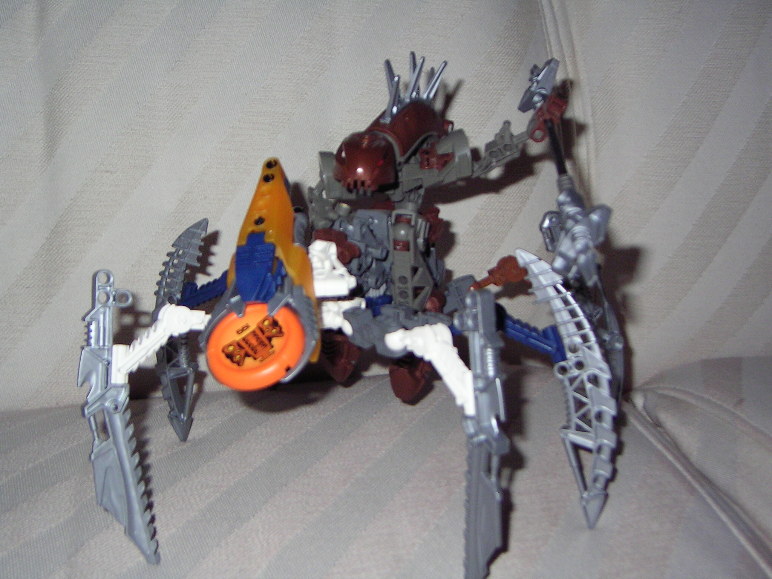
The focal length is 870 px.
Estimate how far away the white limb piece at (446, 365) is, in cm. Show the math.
Opposite edges: (385, 335), (475, 413)
Actual size ≈ 5.0 cm
Size in pixels = √((475 − 385)² + (413 − 335)²) = 119 px
Distance from the camera = focal length × actual size / size in pixels = 870 × 5.0 / 119 = 36.6 cm
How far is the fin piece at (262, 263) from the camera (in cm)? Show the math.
Opposite edges: (260, 232), (260, 301)
Actual size ≈ 2.9 cm
Size in pixels = 301 − 232 = 69 px
Distance from the camera = focal length × actual size / size in pixels = 870 × 2.9 / 69 = 36.6 cm
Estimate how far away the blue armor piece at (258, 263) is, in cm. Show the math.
Opposite edges: (260, 232), (260, 301)
Actual size ≈ 2.9 cm
Size in pixels = 301 − 232 = 69 px
Distance from the camera = focal length × actual size / size in pixels = 870 × 2.9 / 69 = 36.6 cm
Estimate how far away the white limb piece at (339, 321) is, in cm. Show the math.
Opposite edges: (321, 306), (365, 306)
Actual size ≈ 2.1 cm
Size in pixels = 365 − 321 = 44 px
Distance from the camera = focal length × actual size / size in pixels = 870 × 2.1 / 44 = 41.5 cm
